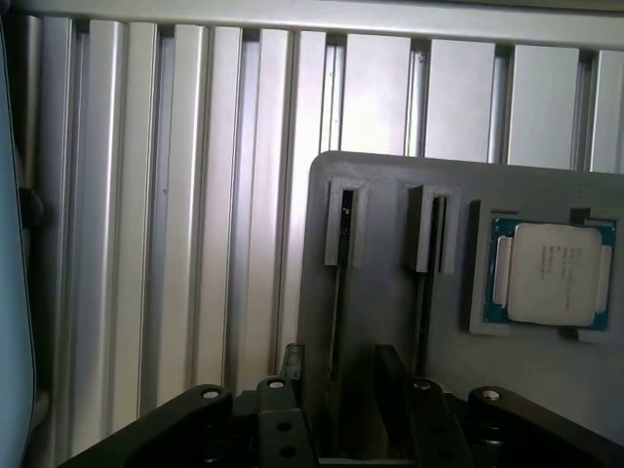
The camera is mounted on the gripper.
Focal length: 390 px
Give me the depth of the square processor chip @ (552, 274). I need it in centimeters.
15.9
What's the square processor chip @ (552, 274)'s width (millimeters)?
51
